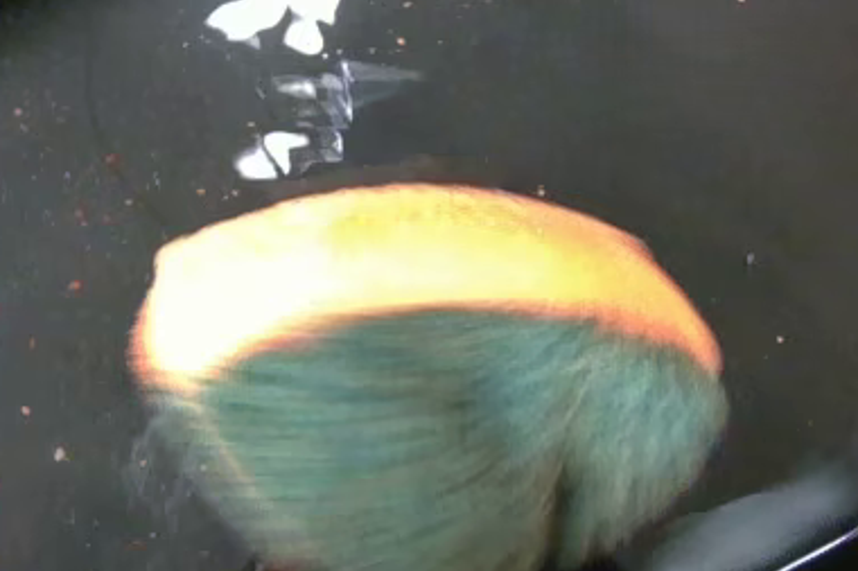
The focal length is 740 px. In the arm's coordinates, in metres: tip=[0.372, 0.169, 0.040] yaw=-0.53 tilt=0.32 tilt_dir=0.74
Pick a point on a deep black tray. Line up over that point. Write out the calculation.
Deep black tray: at (743, 57)
Spot straight below the gripper: (407, 407)
Offset right in the picture ≈ 0.063 m
Offset up in the picture ≈ 0.068 m
Picture right, in the arm's axes = (cos(yaw), sin(yaw)) = (cos(-0.53), sin(-0.53)) = (0.863, -0.506)
Picture up, in the arm's axes = (-sin(yaw), cos(yaw)) = (0.506, 0.863)
Move = offset right × picture right + offset up × picture up = 0.063 × (0.863, -0.506) + 0.068 × (0.506, 0.863) = (0.089, 0.027) m
Target = tip + move = (0.372, 0.169) + (0.089, 0.027) = (0.461, 0.196) m
Length of the move = √(0.089² + 0.027²) = 0.093 m
Lined up before moving (within 0.02 m)? 0.093 ≥ 0.02, so no
